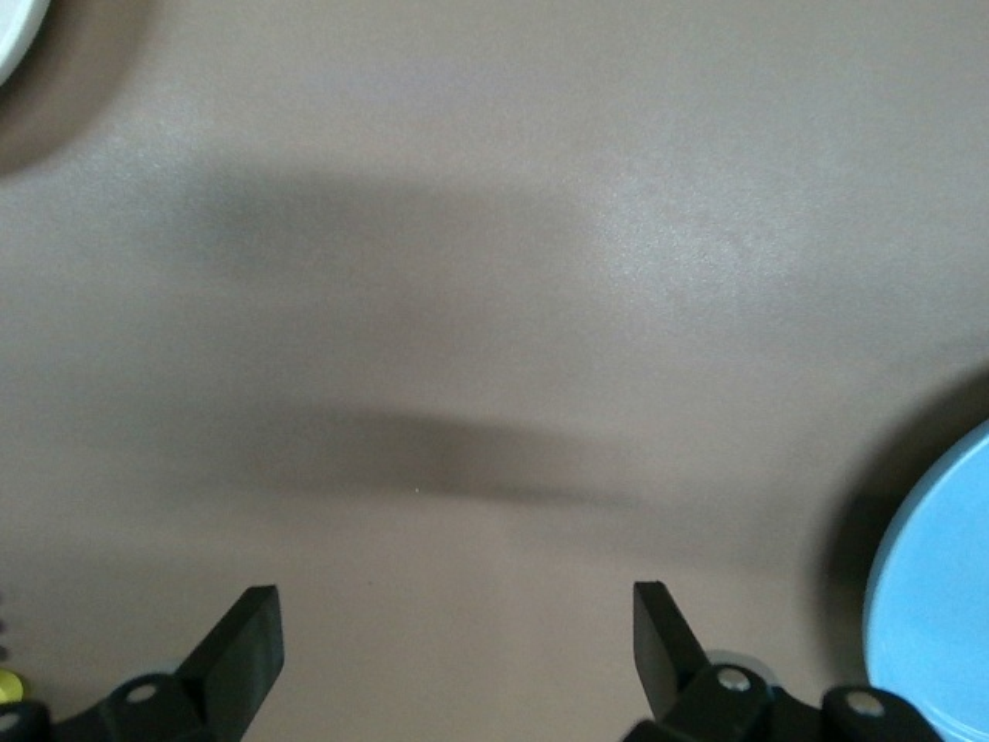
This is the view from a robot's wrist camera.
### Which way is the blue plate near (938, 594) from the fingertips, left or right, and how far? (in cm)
Approximately 18.9 cm to the right.

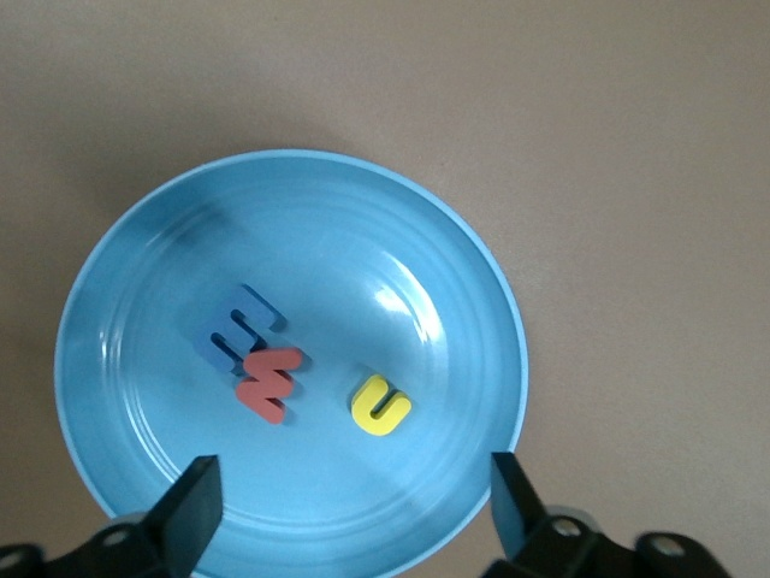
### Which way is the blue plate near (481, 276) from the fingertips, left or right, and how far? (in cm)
Approximately 5.1 cm to the right.

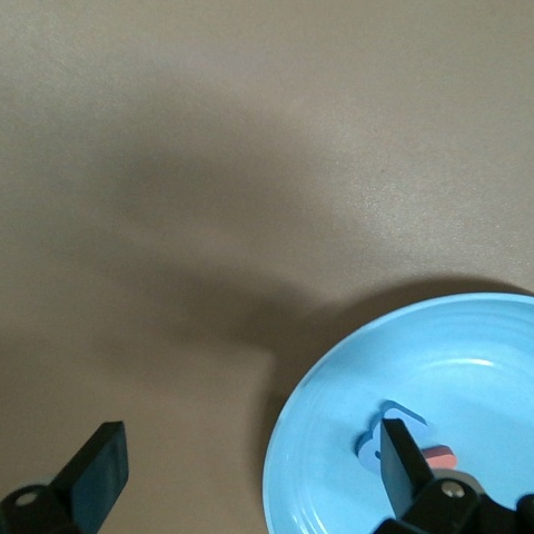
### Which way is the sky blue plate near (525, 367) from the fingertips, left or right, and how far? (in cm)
Approximately 13.0 cm to the right.

